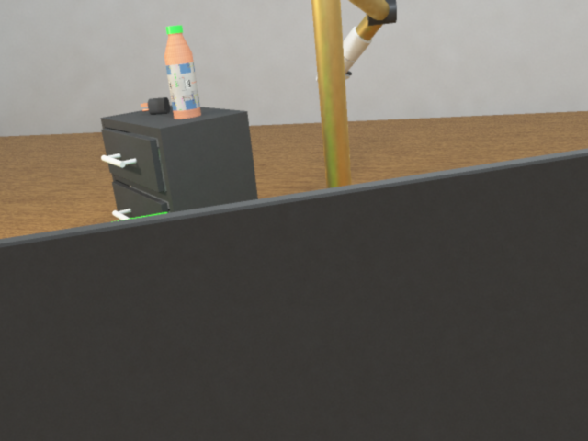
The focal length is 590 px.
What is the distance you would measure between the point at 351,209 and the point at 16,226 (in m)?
1.872

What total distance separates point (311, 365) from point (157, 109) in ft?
3.386

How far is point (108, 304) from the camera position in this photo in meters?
0.208

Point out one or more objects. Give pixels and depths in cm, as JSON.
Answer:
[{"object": "charger", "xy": [157, 106], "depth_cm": 118.1}, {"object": "bottle", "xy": [181, 74], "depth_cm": 106.7}]

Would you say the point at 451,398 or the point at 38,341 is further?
the point at 451,398

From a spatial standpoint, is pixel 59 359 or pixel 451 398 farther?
pixel 451 398

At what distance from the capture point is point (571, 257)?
0.798 ft

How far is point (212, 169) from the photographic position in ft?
3.515

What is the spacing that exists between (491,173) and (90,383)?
0.554 feet

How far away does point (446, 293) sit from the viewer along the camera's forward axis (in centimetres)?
23.6

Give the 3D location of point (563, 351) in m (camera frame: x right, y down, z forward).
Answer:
(0.114, 0.056, 0.256)

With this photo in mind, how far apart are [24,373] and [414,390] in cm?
15.3

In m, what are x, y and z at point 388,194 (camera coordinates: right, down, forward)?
(0.035, -0.010, 0.219)

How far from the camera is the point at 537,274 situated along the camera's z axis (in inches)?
9.54

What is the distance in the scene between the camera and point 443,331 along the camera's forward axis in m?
0.241

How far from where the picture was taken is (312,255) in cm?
21.9

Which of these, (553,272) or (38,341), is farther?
(553,272)

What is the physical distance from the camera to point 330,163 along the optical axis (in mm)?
1037
